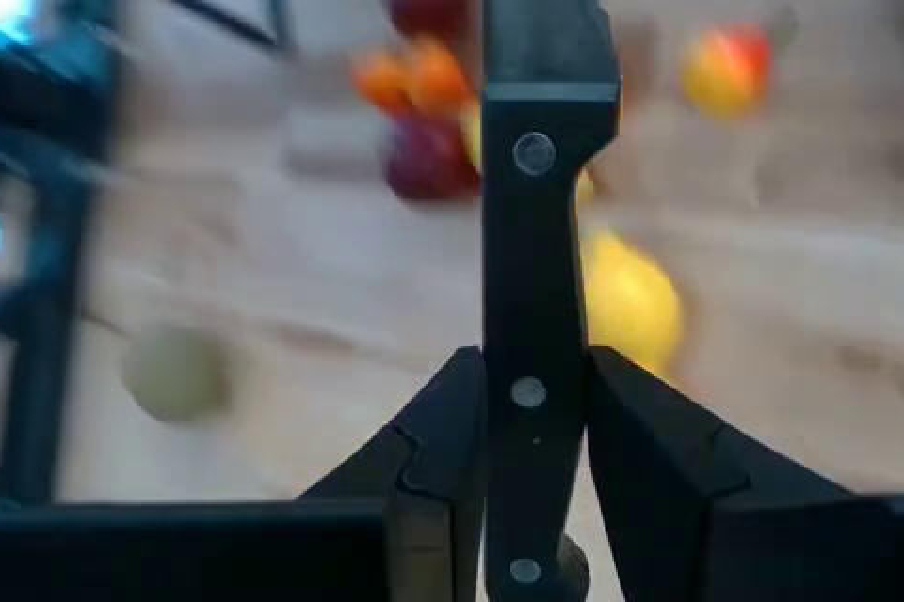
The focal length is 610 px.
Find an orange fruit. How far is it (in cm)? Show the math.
Pixel: (379, 72)
Edges: (377, 52), (384, 110)
Apparent size = √((384 - 377)² + (110 - 52)²) = 58 px
Actual size ≈ 3.2 cm
Depth = focal length · actual size / apparent size = 610 · 3.2 / 58 = 33.7 cm
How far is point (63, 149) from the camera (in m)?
0.490
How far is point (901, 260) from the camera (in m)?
0.224
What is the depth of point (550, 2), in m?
0.084
